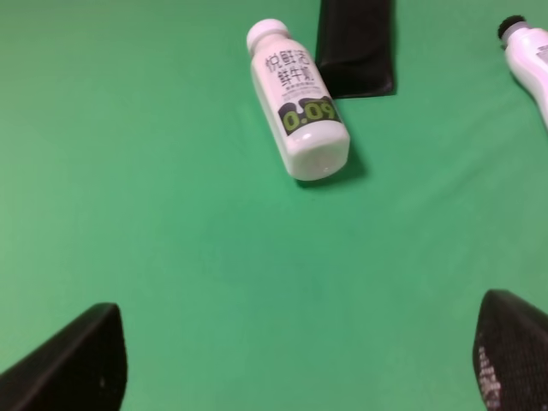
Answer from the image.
Q: Looking at this photo, what's the depth of pixel (259, 169)? (Unit: cm) No need to be exact. Spell it out.
A: Thirty-nine centimetres.
Q: pixel (356, 51) vs pixel (26, 322), which is further away
A: Pixel (356, 51).
Q: Is pixel (380, 323) more distant from the camera than 20 centimetres?
A: Yes.
Q: How far away from the viewer does pixel (542, 145) sit? (Unit: cm) No need to be exact. Spell it out.
A: Thirty-nine centimetres.
Q: From where this photo was taken, how far away is pixel (328, 38)? (Unit: cm) No need to be exact. Spell it out.
A: Forty-one centimetres.
Q: I want to know how far pixel (508, 102) is from the camera. (Unit: cm) No need to be exact. Spell it out.
A: Forty-one centimetres.
